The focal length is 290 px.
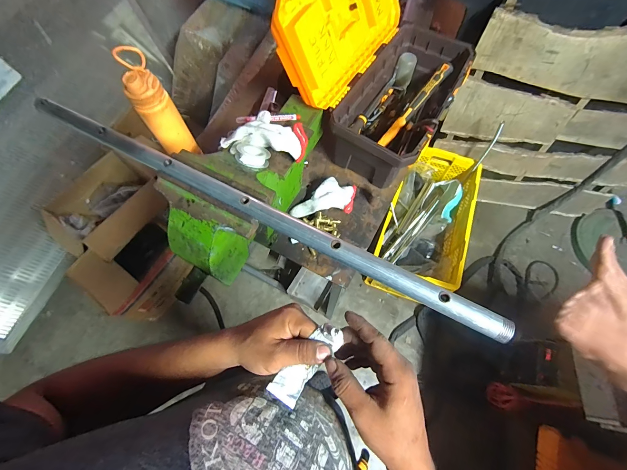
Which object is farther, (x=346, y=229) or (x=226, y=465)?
(x=346, y=229)

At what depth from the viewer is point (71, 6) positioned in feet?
4.012

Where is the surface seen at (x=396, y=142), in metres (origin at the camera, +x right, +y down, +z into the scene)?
(0.208, -0.232, 0.719)

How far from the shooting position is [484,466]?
112.6 centimetres

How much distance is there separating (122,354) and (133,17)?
1947mm

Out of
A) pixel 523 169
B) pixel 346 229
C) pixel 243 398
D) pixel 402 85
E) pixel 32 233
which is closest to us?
pixel 243 398

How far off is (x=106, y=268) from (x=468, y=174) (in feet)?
5.368

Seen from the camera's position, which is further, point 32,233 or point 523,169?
point 523,169

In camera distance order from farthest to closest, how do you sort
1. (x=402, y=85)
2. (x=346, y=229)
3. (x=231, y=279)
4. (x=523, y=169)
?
(x=523, y=169), (x=402, y=85), (x=346, y=229), (x=231, y=279)

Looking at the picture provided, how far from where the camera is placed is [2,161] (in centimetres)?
113.5

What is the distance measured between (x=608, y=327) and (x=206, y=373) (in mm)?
726

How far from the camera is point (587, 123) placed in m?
1.148

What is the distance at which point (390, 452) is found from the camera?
0.843 feet

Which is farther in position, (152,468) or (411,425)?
(411,425)

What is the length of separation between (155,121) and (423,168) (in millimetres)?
1240

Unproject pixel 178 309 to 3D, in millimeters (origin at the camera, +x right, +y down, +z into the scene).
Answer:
(-654, 363, 1382)

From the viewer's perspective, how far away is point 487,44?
100.8cm

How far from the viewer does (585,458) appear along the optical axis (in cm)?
93.9

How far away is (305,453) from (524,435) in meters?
1.204

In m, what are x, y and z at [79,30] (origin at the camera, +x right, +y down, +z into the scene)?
(-1.071, -0.934, 1.303)

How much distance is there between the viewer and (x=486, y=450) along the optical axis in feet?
3.731

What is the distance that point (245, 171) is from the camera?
0.495 meters

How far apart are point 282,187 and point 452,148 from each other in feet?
3.641
